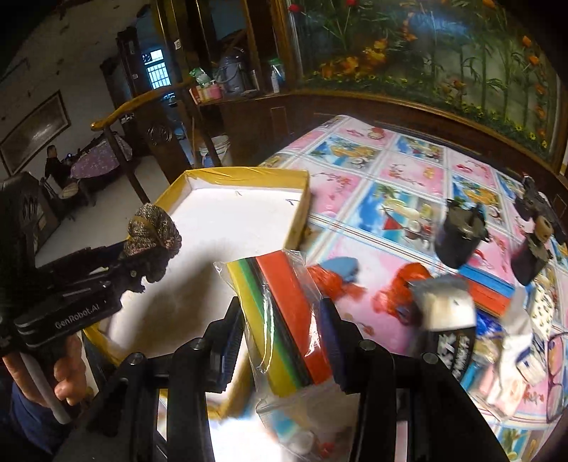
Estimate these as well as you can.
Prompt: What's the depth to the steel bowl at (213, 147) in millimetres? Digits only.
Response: Steel bowl not found.

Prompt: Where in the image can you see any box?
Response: (298, 213)

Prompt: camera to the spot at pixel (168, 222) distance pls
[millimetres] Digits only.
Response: 179

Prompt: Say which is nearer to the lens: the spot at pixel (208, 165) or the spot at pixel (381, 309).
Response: spot at pixel (381, 309)

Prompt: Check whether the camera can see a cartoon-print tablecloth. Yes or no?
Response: Yes.

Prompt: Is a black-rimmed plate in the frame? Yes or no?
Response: No.

